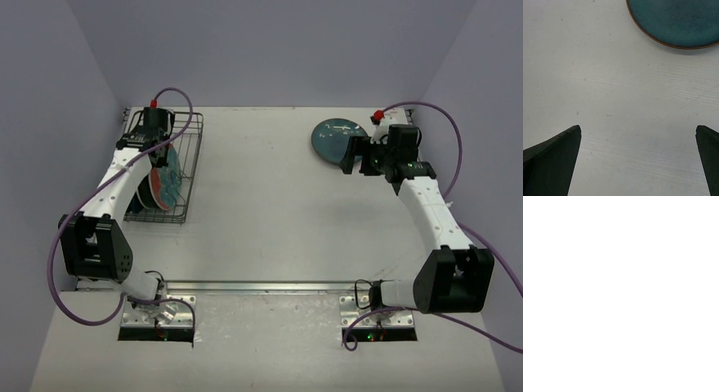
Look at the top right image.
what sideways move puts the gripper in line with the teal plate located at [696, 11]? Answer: 9.5 centimeters right or so.
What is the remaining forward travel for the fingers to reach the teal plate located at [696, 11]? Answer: That'd be 22.8 centimeters.
